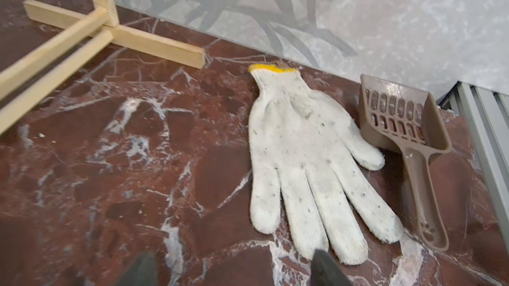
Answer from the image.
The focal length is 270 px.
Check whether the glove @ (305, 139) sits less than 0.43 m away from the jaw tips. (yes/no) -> yes
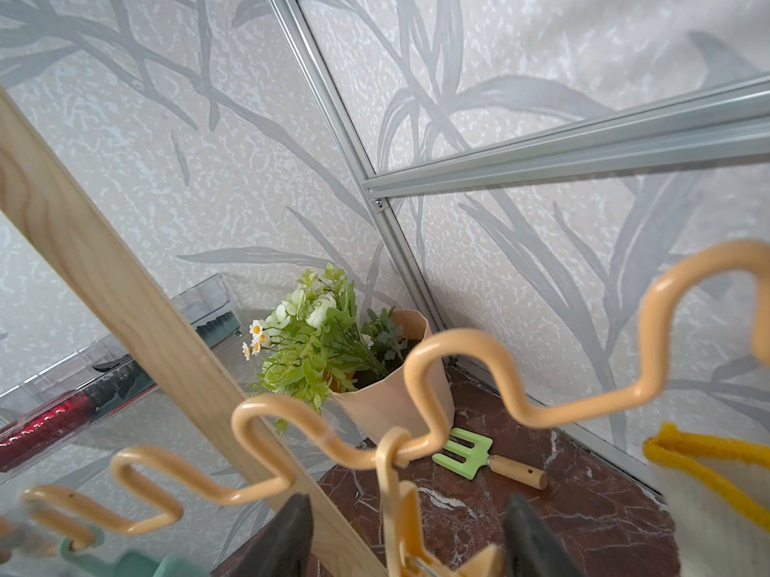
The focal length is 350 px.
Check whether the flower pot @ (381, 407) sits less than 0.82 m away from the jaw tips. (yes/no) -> yes
